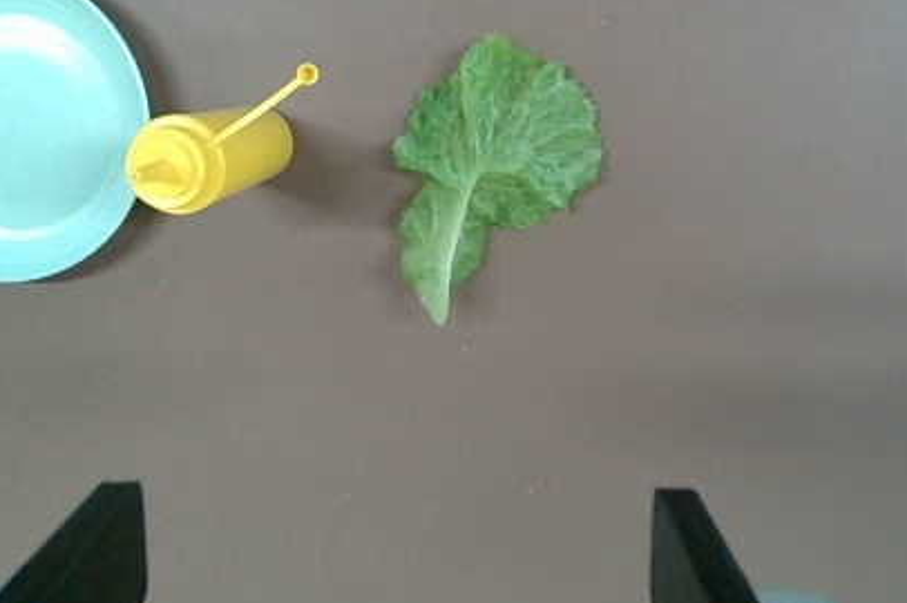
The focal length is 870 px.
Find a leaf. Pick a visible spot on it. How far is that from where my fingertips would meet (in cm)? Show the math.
Where the fingertips would meet: pixel (406, 508), depth ≈ 16.4 cm
Leaf: pixel (505, 139), depth ≈ 52.6 cm
Ahead = object depth − fingertip depth = 52.6 − 16.4 = 36.2 cm
Right of the fingertips ≈ 3.6 cm
Down from the fingertips ≈ -9.3 cm
Total distance = √(ahead² + right² + down²) = √(36.2² + 3.6² + (-9.3)²) = 37.5 cm
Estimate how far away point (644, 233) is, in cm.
54.7
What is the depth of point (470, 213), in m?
0.534
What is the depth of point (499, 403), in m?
0.566
